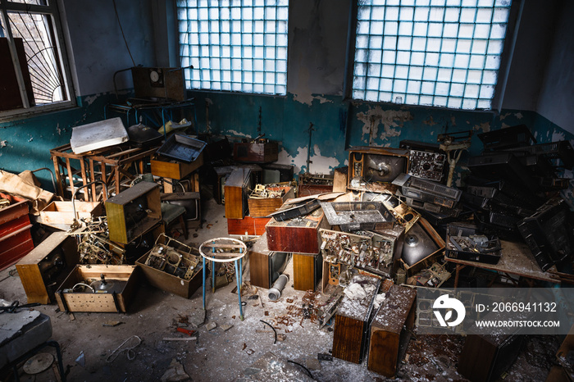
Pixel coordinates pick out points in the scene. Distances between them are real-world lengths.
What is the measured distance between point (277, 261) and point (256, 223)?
1073 millimetres

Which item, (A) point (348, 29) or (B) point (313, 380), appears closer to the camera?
(B) point (313, 380)

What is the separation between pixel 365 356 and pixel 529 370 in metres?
1.86

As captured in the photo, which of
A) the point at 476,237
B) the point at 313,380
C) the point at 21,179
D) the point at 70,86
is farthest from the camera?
the point at 70,86

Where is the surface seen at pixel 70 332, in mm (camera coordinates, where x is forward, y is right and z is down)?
(4531, -2768, 1805)

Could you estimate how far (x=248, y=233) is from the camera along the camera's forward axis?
6.57 m

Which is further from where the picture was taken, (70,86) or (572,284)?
(70,86)

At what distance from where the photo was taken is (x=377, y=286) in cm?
448

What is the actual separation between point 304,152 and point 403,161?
3.36m

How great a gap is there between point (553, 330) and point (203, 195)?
264 inches

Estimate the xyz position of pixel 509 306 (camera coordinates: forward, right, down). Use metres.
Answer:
(4.45, 2.79, 1.46)

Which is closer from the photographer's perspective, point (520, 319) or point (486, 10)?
point (520, 319)

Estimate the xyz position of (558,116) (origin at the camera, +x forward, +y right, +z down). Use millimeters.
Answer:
(5449, 4159, -1139)

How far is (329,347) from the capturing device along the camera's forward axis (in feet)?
14.4

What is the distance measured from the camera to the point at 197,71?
9391 mm

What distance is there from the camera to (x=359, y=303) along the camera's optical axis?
421 centimetres

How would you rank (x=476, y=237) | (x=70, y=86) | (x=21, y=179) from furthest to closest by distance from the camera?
(x=70, y=86) > (x=21, y=179) > (x=476, y=237)

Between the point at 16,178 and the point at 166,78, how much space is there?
375cm

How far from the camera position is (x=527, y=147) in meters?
4.96

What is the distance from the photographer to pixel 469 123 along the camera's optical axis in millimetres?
7336

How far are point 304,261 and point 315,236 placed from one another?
1.71ft

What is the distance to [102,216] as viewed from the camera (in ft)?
18.8

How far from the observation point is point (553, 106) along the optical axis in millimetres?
5719
